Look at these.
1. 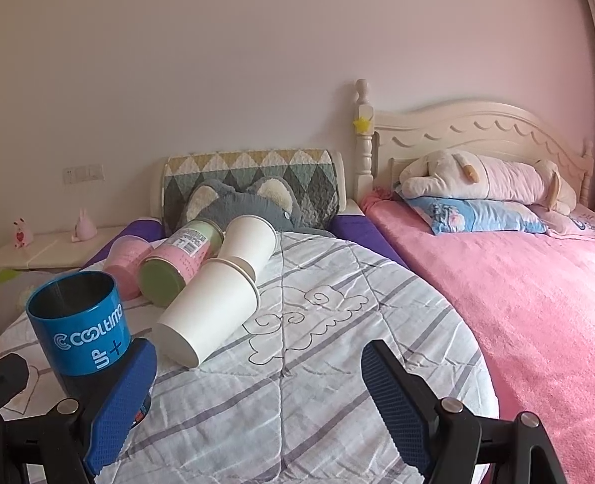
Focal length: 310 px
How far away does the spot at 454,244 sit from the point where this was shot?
Around 0.879 meters.
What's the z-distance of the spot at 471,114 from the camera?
Around 1.218 meters.
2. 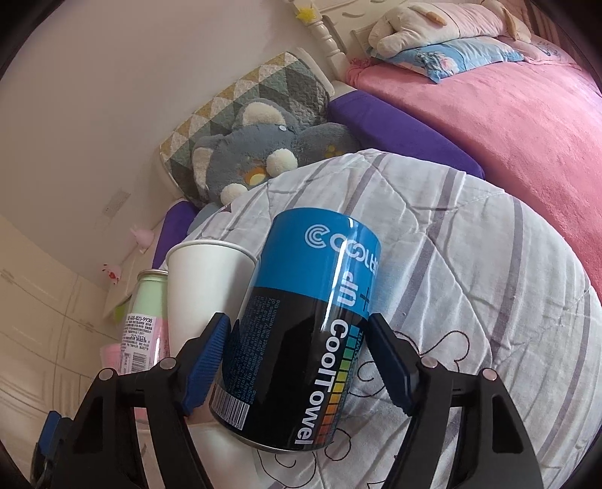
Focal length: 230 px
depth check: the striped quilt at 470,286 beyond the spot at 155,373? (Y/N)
Y.
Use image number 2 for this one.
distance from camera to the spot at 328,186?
Around 0.201 meters.
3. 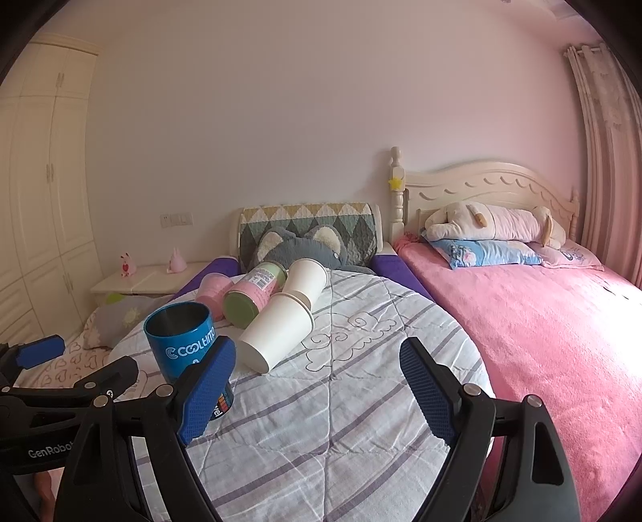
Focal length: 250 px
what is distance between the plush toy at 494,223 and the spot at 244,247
Around 1.284 meters.
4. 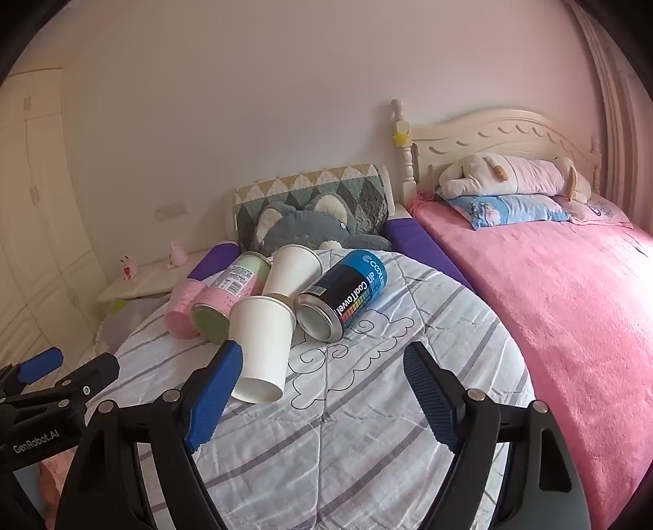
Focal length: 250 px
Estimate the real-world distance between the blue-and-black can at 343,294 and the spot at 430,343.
Around 0.105 meters.
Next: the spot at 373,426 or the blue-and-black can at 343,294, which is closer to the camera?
The spot at 373,426.
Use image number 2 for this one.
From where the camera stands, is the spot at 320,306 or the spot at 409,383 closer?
The spot at 409,383.
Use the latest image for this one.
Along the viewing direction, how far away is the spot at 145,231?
Around 1.310 meters.
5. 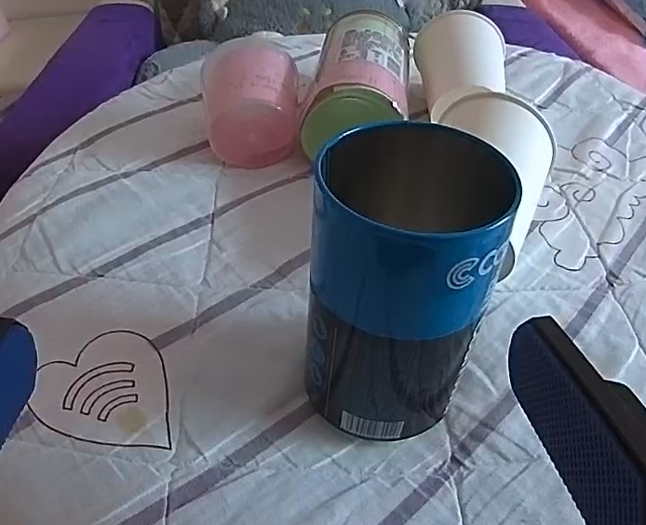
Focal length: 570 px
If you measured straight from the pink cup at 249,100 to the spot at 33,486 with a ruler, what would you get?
Around 0.241 meters.
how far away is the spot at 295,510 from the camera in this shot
Around 0.199 meters.
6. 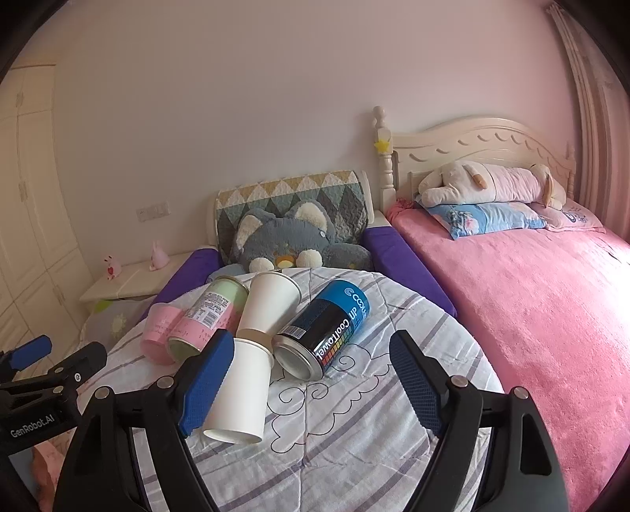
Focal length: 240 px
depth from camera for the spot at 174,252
Around 1.307 meters.
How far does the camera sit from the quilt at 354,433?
Around 0.177 meters.
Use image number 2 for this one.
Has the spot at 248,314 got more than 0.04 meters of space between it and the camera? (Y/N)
Y.
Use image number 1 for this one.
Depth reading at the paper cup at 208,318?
Around 0.244 meters.
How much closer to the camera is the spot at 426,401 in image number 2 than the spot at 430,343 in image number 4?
0.184 meters.
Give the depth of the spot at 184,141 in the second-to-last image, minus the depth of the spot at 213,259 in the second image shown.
0.234 meters.
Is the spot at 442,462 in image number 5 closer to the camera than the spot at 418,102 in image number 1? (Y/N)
Y.
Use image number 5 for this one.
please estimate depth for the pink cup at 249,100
Around 0.328 meters.
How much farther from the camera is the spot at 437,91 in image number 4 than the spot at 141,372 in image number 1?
0.797 meters.
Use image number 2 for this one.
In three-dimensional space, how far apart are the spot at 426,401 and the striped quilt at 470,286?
Around 0.082 meters.
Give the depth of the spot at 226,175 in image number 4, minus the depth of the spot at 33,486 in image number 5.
0.958 meters.
